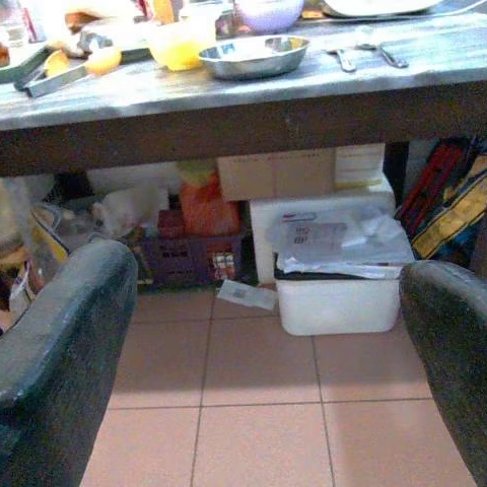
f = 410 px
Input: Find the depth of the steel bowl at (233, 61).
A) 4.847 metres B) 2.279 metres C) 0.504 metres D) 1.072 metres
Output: C) 0.504 metres
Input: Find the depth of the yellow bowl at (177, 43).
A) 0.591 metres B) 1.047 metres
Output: A) 0.591 metres
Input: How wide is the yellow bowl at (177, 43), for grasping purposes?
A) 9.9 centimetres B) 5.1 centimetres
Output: A) 9.9 centimetres
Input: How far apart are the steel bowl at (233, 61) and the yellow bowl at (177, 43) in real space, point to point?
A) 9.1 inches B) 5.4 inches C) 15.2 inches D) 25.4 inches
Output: B) 5.4 inches
